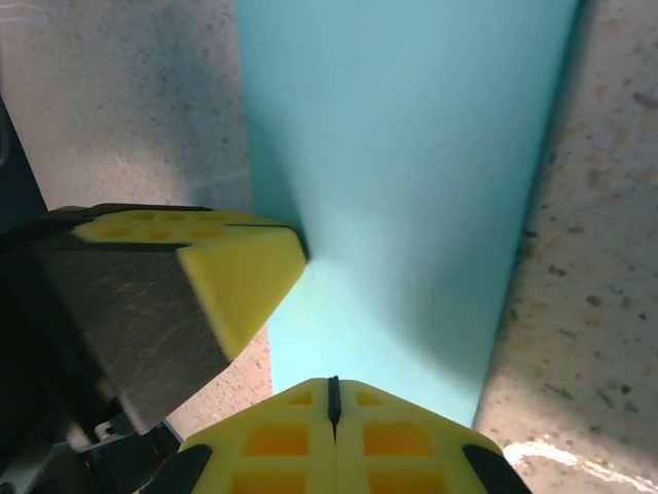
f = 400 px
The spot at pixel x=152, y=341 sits 11 cm from the camera.
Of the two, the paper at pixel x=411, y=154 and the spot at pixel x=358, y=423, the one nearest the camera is the spot at pixel x=358, y=423.
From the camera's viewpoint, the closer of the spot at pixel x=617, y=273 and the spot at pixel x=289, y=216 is the spot at pixel x=617, y=273.
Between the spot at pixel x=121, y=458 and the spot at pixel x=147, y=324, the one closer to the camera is the spot at pixel x=147, y=324.
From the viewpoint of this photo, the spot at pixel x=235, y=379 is 23 cm away.
